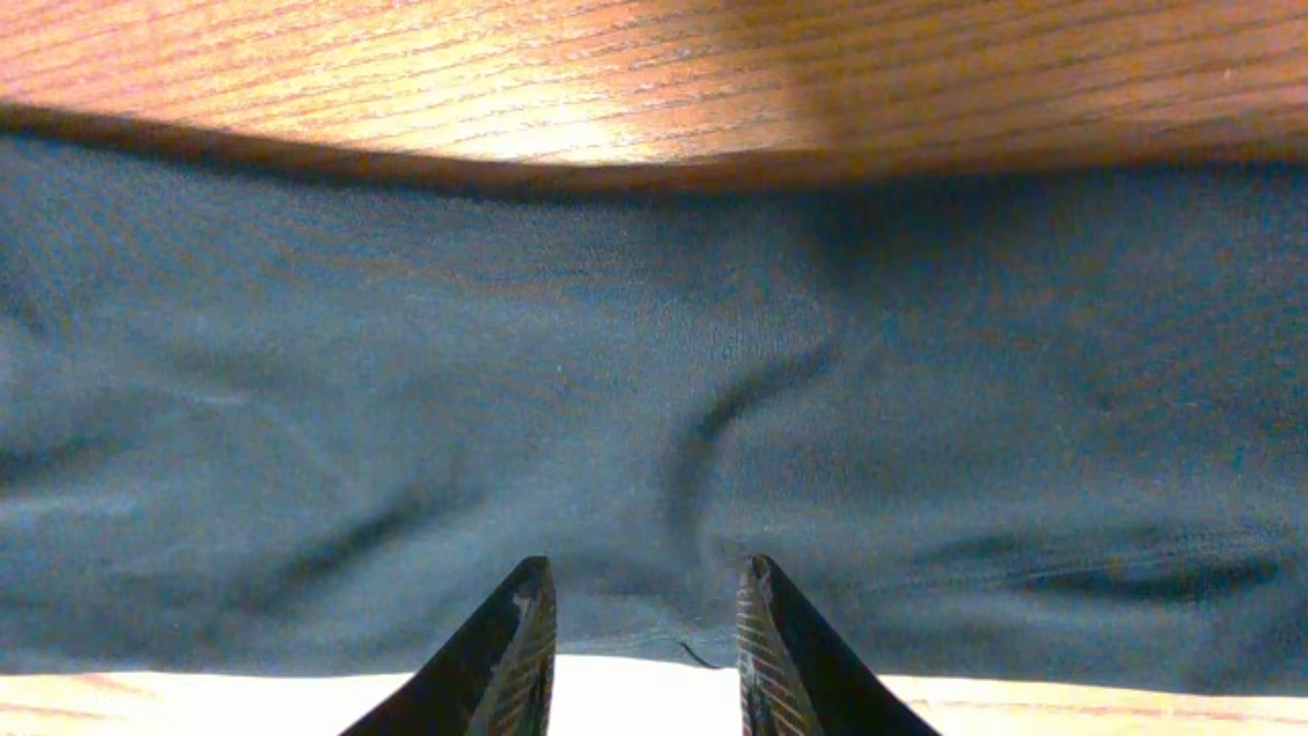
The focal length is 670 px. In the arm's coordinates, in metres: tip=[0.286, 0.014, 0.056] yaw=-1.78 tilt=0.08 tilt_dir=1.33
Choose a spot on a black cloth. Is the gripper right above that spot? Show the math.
Black cloth: at (932, 387)
Spot straight below the gripper: (674, 385)
Offset right in the picture ≈ 0.060 m
Offset up in the picture ≈ 0.003 m
Picture right, in the arm's axes = (cos(yaw), sin(yaw)) = (cos(-1.78), sin(-1.78)) = (-0.208, -0.978)
Picture up, in the arm's axes = (-sin(yaw), cos(yaw)) = (0.978, -0.208)
Move = offset right * picture right + offset up * picture up = 0.060 * (-0.208, -0.978) + 0.003 * (0.978, -0.208) = (-0.010, -0.059) m
New position = tip + move = (0.286, 0.014) + (-0.010, -0.059) = (0.276, -0.045) m
Distance to move = sqrt((-0.010)^2 + (-0.059)^2) = 0.060 m
Lined up (within 0.02 m)? 0.060 >= 0.02, so no
